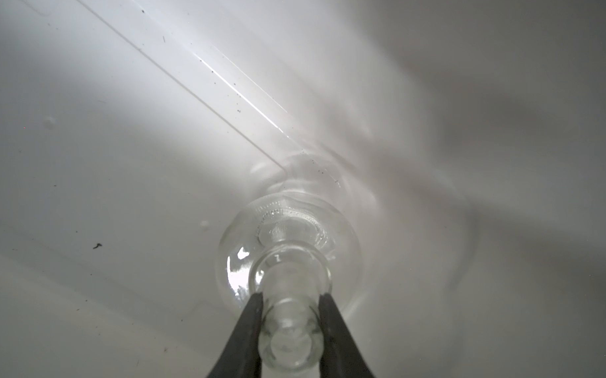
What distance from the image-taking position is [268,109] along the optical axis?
163mm

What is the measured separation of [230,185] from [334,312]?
11.5 centimetres

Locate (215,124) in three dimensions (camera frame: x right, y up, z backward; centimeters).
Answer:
(-6.4, 4.4, -15.6)

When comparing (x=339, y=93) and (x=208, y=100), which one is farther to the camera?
(x=339, y=93)

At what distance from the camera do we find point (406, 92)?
18.7 cm

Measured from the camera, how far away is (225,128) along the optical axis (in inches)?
6.21

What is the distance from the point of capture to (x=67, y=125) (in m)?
0.134

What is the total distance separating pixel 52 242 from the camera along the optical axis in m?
0.144

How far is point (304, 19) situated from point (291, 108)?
0.059m

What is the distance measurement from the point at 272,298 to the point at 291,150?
0.111 meters

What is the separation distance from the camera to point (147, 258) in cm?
16.1

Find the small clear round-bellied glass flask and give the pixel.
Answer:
(288, 234)

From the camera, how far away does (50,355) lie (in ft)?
0.516

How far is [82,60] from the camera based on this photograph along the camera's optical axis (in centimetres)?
13.0

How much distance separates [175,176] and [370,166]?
6.05 inches

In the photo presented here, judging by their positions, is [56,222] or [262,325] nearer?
[262,325]

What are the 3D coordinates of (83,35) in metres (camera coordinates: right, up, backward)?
(-0.136, 0.089, -0.127)

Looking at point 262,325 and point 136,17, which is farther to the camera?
point 136,17
